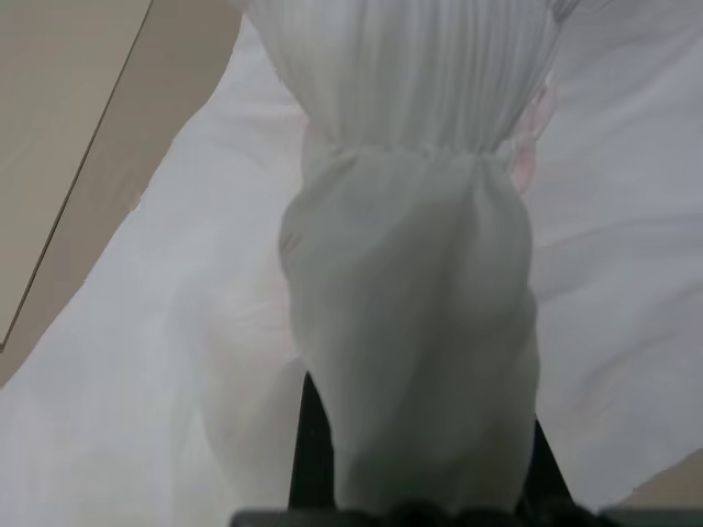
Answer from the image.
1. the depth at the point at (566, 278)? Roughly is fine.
about 174 millimeters
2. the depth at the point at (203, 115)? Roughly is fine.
about 224 millimeters
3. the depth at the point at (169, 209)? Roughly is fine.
about 213 millimeters
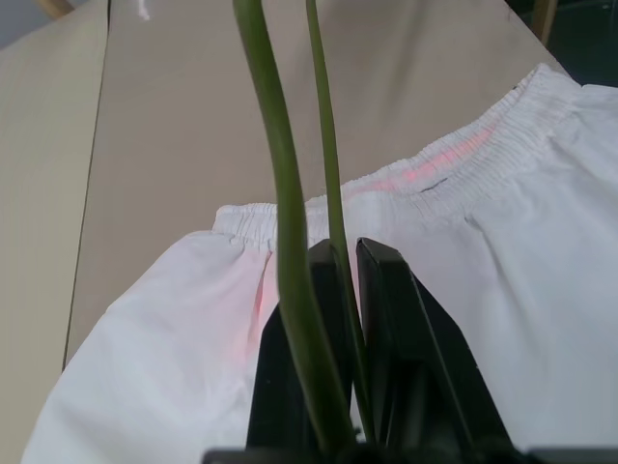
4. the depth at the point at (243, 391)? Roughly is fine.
about 196 millimeters
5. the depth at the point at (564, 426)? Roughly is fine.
about 152 millimeters
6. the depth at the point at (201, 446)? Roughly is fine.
about 191 millimeters
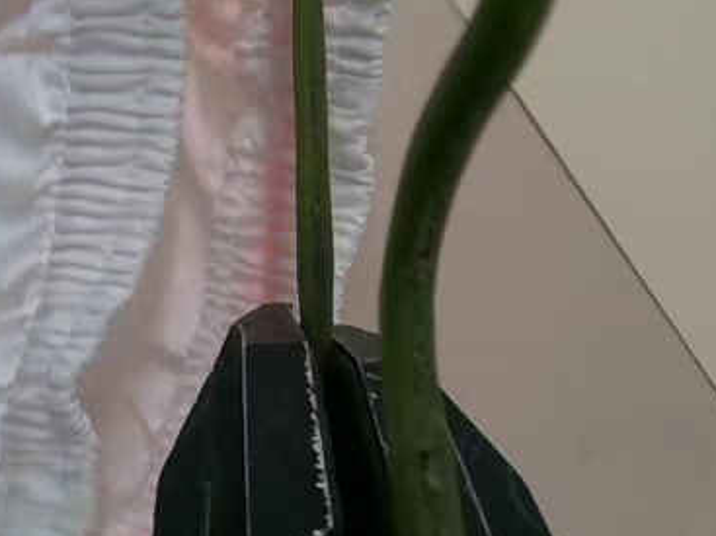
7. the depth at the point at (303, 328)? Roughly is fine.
about 88 millimeters
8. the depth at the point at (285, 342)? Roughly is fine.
about 76 millimeters
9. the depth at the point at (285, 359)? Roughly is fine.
about 73 millimeters
